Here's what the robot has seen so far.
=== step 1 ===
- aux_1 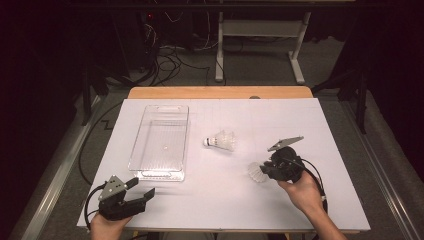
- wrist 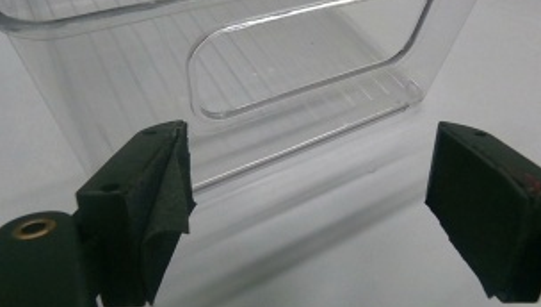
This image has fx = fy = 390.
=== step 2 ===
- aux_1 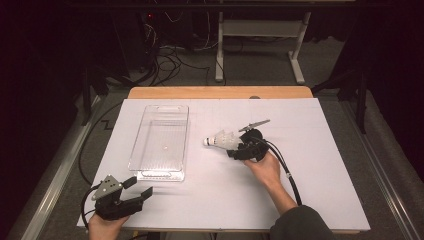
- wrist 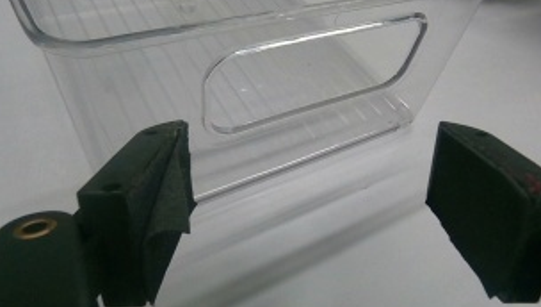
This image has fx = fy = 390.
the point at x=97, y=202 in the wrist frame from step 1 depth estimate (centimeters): 7.2
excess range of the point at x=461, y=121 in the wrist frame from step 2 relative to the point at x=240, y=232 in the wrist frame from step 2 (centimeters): 6.0
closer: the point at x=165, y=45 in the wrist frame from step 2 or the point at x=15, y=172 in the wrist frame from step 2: point at x=165, y=45 in the wrist frame from step 2
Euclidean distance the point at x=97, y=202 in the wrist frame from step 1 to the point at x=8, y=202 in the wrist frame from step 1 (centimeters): 9.5
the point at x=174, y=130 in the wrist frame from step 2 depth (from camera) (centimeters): 10.3
